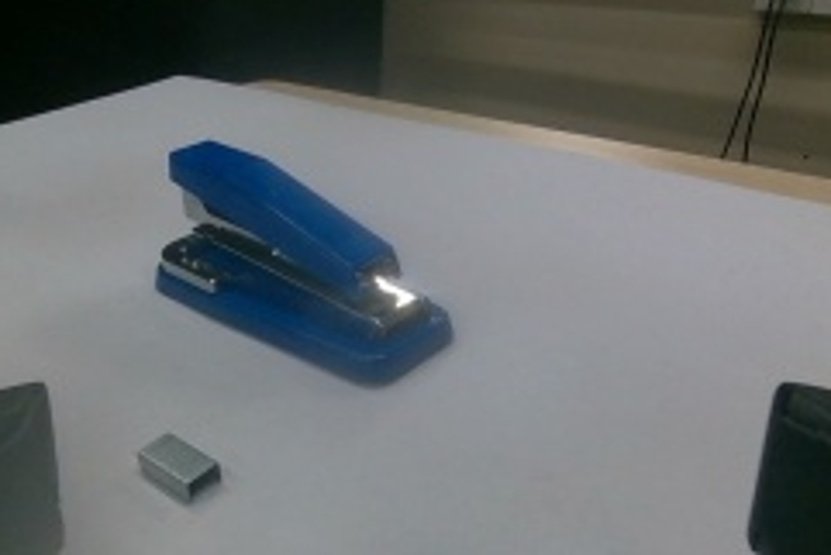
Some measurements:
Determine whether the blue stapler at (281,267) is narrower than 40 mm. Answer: nope
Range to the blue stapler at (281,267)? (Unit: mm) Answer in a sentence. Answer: The range from the camera to the blue stapler at (281,267) is 292 mm.
